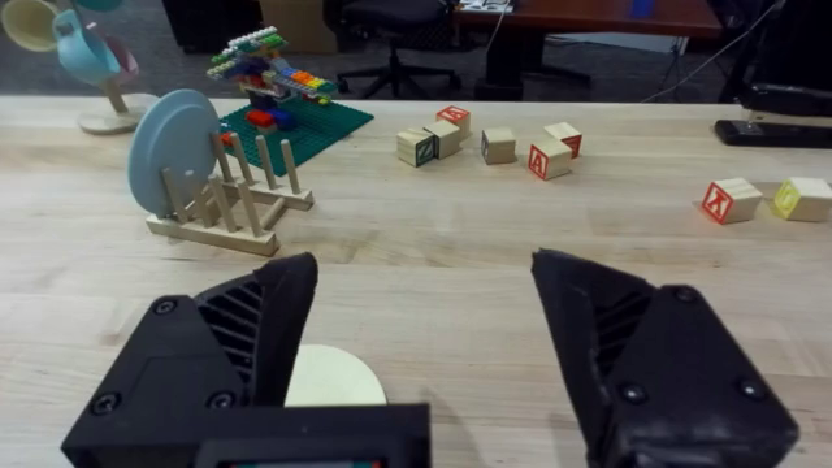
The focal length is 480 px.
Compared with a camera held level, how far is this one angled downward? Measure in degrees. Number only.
41
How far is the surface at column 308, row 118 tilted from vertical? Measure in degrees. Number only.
88
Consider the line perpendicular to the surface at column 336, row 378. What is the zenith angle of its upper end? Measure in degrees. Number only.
6
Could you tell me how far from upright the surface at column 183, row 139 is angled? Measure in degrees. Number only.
8
